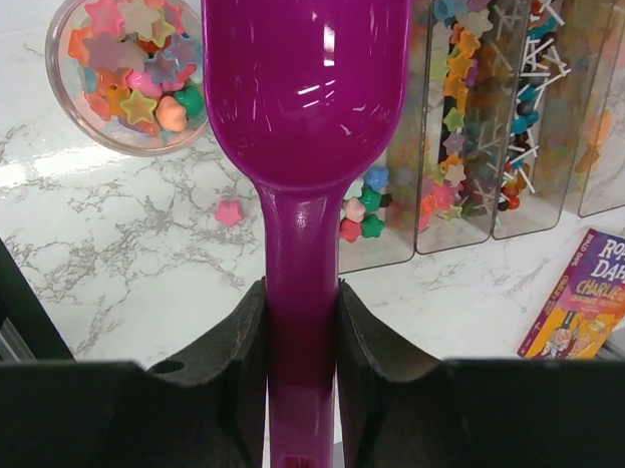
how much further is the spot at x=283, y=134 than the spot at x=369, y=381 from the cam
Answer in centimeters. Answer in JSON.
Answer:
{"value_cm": 4.4}
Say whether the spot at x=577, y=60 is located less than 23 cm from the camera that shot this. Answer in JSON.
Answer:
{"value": false}
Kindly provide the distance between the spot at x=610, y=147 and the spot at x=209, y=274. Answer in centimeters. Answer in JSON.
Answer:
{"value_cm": 46.0}
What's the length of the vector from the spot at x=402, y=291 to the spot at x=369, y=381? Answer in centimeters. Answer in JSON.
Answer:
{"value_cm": 38.7}
